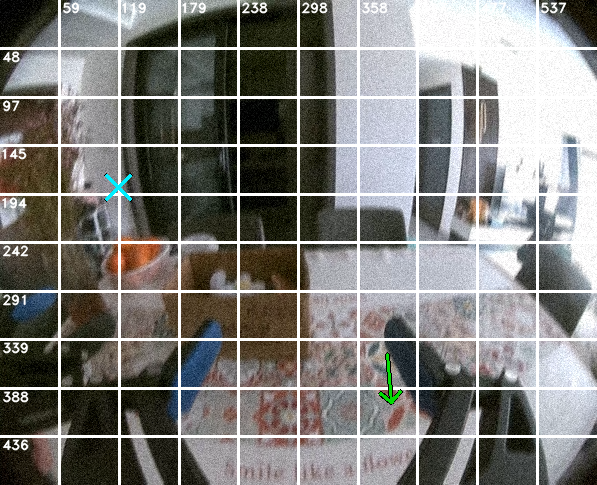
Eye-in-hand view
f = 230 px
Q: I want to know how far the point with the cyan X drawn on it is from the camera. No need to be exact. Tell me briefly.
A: Close to 1339 millimetres.
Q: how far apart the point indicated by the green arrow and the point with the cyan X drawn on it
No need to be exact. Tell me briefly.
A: Around 2079 millimetres, point to point.
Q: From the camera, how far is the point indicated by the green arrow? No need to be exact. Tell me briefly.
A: 294 millimetres, roughly.
